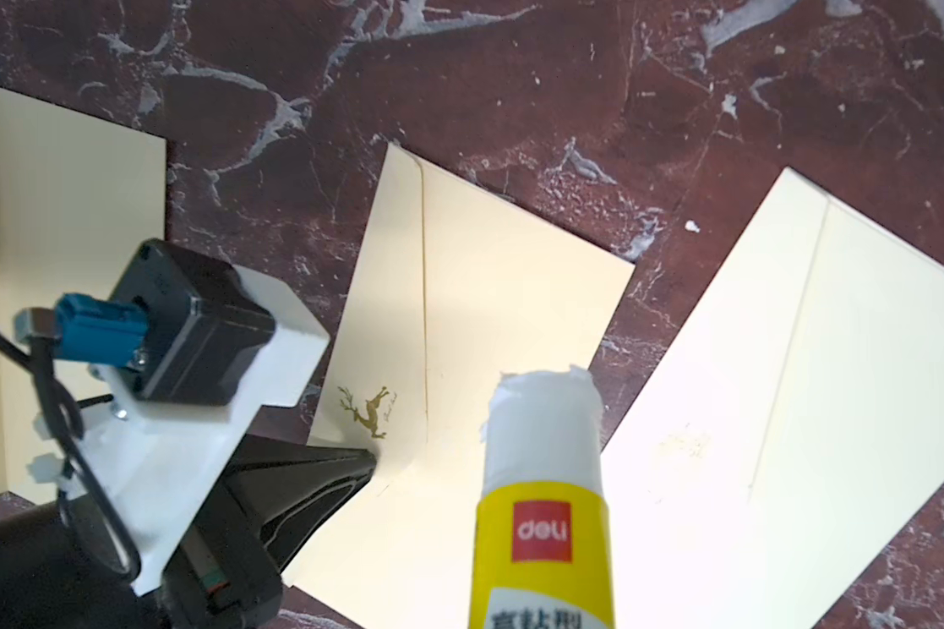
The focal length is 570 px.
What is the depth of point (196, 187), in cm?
26.6
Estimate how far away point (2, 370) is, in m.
0.327
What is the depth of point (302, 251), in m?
0.260
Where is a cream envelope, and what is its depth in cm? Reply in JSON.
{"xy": [479, 295], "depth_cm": 24.3}
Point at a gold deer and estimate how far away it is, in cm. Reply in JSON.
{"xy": [367, 418], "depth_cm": 27.2}
